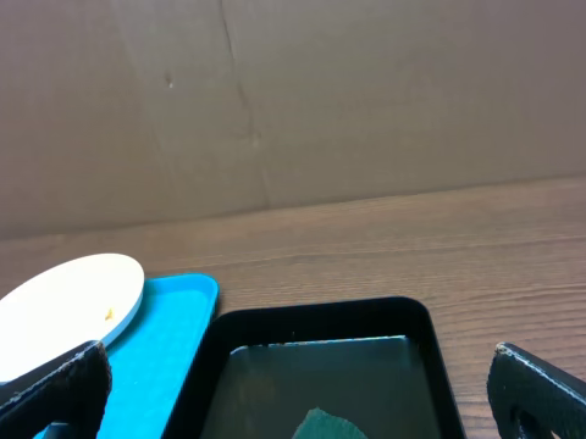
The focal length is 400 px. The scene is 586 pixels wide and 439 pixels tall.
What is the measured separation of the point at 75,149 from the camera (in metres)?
0.66

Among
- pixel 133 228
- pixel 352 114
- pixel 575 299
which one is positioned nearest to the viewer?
pixel 575 299

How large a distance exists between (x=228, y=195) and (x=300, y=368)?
383mm

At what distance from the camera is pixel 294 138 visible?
0.60m

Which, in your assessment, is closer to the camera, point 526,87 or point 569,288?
point 569,288

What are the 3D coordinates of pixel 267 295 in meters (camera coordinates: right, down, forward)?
(-0.028, 0.085, 0.442)

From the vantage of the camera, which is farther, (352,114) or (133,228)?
(133,228)

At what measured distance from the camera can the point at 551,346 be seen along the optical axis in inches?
12.07

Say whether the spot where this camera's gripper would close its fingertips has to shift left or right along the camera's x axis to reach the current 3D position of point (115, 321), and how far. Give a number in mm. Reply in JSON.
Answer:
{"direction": "left", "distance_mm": 186}

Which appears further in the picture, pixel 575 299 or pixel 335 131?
pixel 335 131

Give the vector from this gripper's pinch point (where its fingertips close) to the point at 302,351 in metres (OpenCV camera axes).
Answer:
(0.007, 0.082, 0.254)

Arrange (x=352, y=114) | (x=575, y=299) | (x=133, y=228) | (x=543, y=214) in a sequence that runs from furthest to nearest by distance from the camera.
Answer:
(x=133, y=228) > (x=352, y=114) > (x=543, y=214) > (x=575, y=299)

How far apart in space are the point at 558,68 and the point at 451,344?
0.41 meters

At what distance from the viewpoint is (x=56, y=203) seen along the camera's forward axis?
28.13 inches

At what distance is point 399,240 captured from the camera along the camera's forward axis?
493mm

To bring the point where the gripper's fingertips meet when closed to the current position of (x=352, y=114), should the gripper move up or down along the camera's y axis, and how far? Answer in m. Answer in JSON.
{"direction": "up", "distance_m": 0.187}

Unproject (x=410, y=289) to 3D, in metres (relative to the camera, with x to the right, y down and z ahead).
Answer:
(0.121, 0.072, 0.405)

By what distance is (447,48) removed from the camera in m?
0.52

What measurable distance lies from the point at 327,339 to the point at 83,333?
10.39 inches

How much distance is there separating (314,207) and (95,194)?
15.16 inches

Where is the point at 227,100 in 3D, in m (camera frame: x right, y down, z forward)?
(-0.097, -0.176, 0.586)

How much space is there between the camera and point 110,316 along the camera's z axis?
436mm

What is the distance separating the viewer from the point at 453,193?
0.59m

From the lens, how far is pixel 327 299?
0.41 m

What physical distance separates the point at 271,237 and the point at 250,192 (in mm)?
115

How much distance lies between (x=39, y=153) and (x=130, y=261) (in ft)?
1.11

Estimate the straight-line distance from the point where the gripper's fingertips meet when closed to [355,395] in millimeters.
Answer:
230
